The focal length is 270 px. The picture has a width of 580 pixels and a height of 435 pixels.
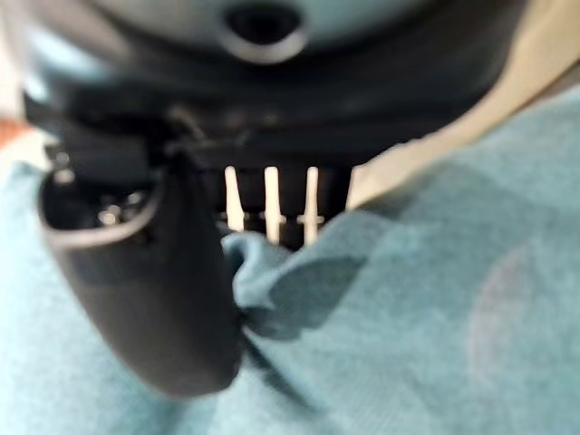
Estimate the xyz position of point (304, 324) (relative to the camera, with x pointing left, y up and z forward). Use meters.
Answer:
(-0.006, -0.039, 0.109)

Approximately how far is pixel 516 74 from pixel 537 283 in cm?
46.0

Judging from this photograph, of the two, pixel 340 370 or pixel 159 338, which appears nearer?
pixel 159 338

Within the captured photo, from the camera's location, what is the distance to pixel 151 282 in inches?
2.44

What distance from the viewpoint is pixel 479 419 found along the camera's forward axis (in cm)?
9.3

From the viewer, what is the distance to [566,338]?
86mm

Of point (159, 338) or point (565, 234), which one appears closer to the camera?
point (159, 338)

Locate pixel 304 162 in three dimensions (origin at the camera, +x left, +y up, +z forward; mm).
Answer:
(-4, 17, 73)

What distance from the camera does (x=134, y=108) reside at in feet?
0.177

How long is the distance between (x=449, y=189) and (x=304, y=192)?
70 mm

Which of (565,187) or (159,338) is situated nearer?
(159,338)

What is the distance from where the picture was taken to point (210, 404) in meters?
0.125

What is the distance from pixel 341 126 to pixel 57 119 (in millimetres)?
57

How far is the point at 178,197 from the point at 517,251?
0.412 feet

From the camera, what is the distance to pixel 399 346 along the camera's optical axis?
4.03 inches

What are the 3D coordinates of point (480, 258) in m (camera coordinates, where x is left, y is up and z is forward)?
(-0.076, -0.013, 0.108)

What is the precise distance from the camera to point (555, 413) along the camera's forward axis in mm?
81

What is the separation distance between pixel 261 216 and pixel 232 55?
7.2cm

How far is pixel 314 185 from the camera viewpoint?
0.106 metres

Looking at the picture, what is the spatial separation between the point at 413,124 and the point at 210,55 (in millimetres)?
45

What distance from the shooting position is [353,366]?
104mm
